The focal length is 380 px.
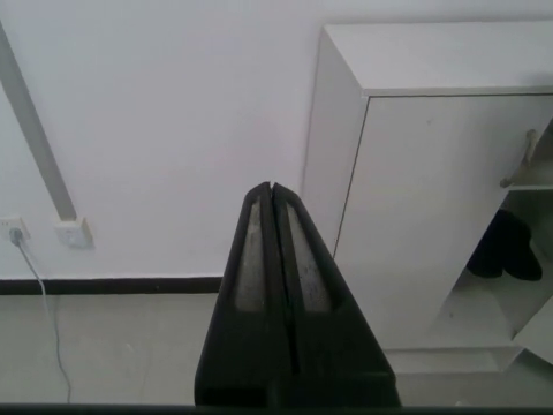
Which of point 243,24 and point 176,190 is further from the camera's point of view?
point 176,190

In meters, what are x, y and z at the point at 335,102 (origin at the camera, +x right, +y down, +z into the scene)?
(0.079, -0.144, 0.527)

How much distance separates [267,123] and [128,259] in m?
0.520

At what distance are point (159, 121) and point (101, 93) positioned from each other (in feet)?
0.362

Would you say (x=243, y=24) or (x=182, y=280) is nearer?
(x=243, y=24)

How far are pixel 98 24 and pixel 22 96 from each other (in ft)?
0.655

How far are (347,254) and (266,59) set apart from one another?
0.348m

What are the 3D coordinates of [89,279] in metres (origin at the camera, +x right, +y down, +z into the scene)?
(-0.508, 0.195, 0.975)

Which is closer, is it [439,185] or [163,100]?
[439,185]

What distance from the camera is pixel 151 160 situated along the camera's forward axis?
2.461ft

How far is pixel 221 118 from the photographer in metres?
0.703

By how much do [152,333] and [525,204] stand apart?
2.982ft

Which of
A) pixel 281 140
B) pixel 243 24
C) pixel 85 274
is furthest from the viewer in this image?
pixel 85 274

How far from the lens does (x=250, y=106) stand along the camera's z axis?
0.691 meters

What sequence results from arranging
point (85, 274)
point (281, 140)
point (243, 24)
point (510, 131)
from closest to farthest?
point (510, 131), point (243, 24), point (281, 140), point (85, 274)

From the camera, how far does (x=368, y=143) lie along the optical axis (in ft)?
1.471

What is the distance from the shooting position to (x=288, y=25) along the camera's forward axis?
61.1cm

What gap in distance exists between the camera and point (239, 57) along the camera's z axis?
63.4cm

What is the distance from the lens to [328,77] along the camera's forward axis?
56.0cm

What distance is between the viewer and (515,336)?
0.844 meters

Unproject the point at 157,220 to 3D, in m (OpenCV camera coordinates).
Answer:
(-0.280, 0.031, 0.862)

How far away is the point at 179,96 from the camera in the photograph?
0.667 meters

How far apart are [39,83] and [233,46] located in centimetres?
34.6
